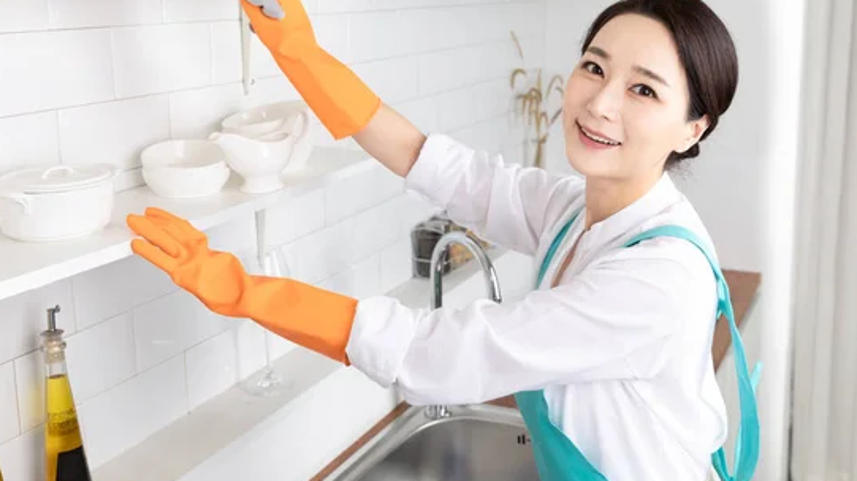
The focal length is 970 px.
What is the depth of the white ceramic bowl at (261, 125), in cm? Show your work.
Endpoints: (220, 129), (313, 129)
True span ≈ 14.3 cm
Span in pixels = 313 - 220 = 93 px
Distance from the camera = focal length * true span / span in pixels = 970 * 14.3 / 93 = 149.2 cm
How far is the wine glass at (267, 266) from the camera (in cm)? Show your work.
Endpoints: (265, 209), (264, 395)
True span ≈ 31.0 cm
Span in pixels = sqrt((265 - 264)^2 + (395 - 209)^2) = 186 px
Distance from the camera = focal length * true span / span in pixels = 970 * 31.0 / 186 = 161.7 cm
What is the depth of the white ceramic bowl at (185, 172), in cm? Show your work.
Endpoints: (141, 169), (230, 169)
True span ≈ 12.3 cm
Span in pixels = 230 - 141 = 89 px
Distance from the camera = focal length * true span / span in pixels = 970 * 12.3 / 89 = 134.1 cm
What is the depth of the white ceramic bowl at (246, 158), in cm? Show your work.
Endpoints: (209, 138), (294, 139)
True span ≈ 11.8 cm
Span in pixels = sqrt((294 - 209)^2 + (139 - 138)^2) = 85 px
Distance from the camera = focal length * true span / span in pixels = 970 * 11.8 / 85 = 134.7 cm
